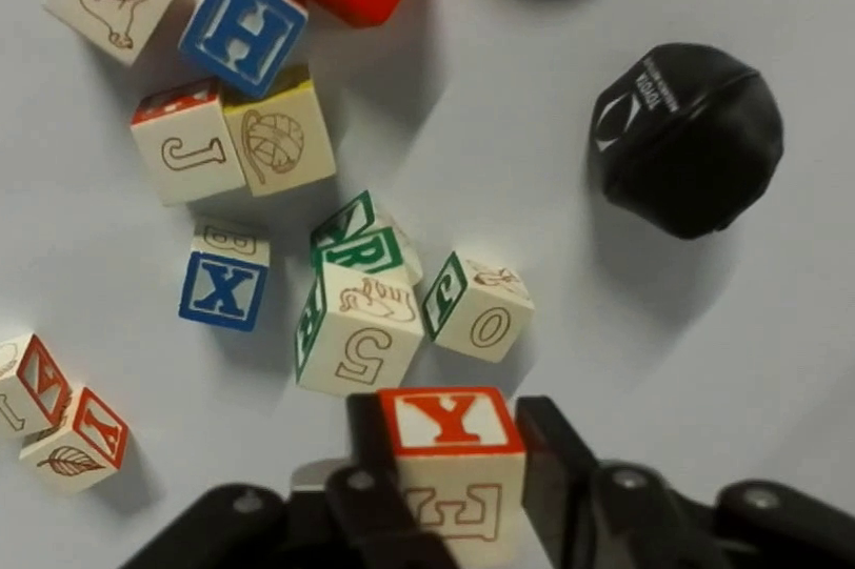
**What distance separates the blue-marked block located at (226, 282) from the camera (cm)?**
28.0

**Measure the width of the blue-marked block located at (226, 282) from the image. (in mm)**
28

